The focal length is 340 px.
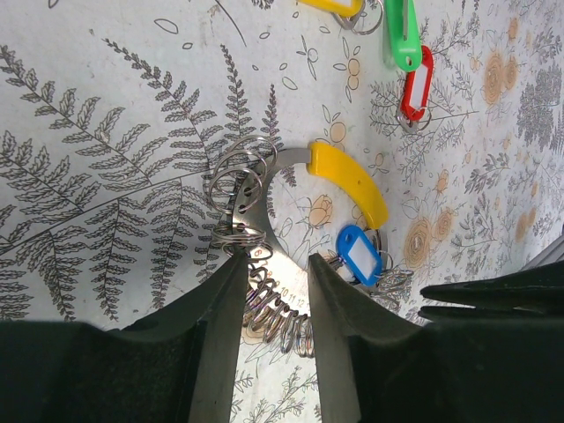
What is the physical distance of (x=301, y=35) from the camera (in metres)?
0.16

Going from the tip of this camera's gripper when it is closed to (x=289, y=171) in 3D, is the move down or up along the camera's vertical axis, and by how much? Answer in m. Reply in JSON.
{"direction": "up", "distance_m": 0.040}

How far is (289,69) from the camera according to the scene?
15.7 cm

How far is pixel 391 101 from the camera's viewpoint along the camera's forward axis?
211mm

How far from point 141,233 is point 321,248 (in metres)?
0.10

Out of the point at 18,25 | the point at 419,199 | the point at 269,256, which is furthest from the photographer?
the point at 419,199

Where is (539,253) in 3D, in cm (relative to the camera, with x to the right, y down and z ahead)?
(38.6, 5.6, 51.2)

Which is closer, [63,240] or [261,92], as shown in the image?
[63,240]

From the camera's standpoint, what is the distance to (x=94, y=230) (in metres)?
0.12

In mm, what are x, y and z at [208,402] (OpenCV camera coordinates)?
(-16, 40, 74)

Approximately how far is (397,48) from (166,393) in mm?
203

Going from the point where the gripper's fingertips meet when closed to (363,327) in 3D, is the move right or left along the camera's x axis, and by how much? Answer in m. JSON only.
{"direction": "right", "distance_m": 0.021}

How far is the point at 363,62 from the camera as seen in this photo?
189mm

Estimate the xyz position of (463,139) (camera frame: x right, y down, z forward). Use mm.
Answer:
(150, -64, 284)

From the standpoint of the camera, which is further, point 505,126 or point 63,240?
point 505,126

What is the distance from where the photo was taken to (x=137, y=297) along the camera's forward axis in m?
0.13

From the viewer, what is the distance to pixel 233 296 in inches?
4.24

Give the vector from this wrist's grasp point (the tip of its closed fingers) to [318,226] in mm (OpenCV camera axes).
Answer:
(23, -13, 39)

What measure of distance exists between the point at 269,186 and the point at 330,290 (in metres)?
0.07

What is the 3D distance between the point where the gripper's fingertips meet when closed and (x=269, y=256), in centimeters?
1.7

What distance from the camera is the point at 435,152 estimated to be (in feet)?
0.84

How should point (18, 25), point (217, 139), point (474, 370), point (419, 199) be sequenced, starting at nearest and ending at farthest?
1. point (474, 370)
2. point (18, 25)
3. point (217, 139)
4. point (419, 199)

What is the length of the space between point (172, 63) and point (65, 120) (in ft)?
0.14

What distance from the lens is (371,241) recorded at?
0.22m

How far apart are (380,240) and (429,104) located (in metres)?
0.10

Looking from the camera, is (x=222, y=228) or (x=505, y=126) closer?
(x=222, y=228)

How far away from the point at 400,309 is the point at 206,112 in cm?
21.0
